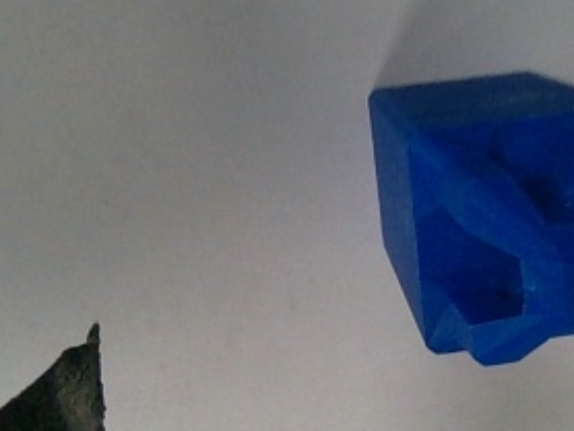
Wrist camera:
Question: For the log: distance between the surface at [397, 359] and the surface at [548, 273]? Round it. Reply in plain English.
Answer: The segment joining the surface at [397, 359] and the surface at [548, 273] has a length of 11 centimetres.

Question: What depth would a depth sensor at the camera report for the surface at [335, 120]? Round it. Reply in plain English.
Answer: The camera sees the surface at [335, 120] at a depth of 22 centimetres.

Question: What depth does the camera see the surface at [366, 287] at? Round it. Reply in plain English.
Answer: In this image, the depth of the surface at [366, 287] is roughly 23 centimetres.

